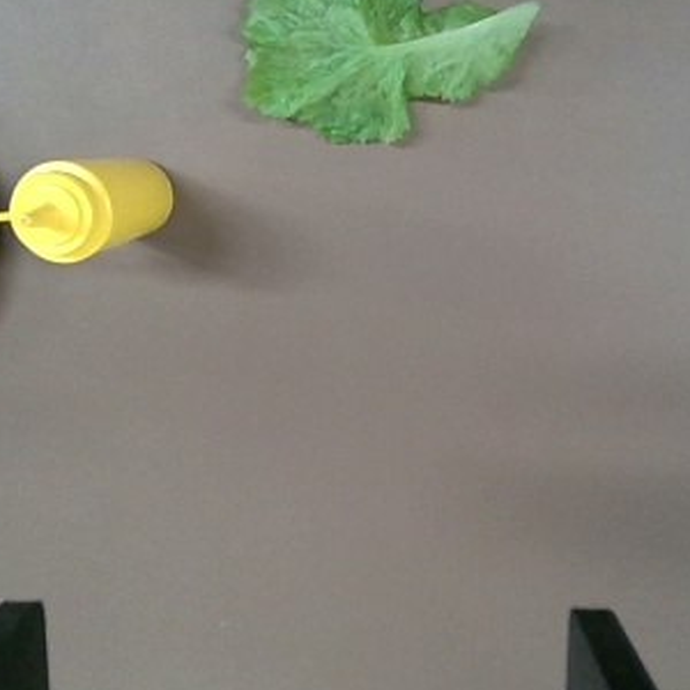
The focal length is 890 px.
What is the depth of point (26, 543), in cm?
59.2
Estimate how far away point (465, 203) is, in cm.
55.0
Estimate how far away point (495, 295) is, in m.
0.56
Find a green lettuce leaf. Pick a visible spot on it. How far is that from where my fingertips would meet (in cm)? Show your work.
Where the fingertips would meet: pixel (315, 629), depth ≈ 16.4 cm
Green lettuce leaf: pixel (369, 42), depth ≈ 51.3 cm
Ahead = object depth - fingertip depth = 51.3 - 16.4 = 34.9 cm
Right of the fingertips ≈ 0.8 cm
Down from the fingertips ≈ -21.1 cm
Total distance = √(ahead² + right² + down²) = √(34.9² + 0.8² + (-21.1)²) = 40.8 cm
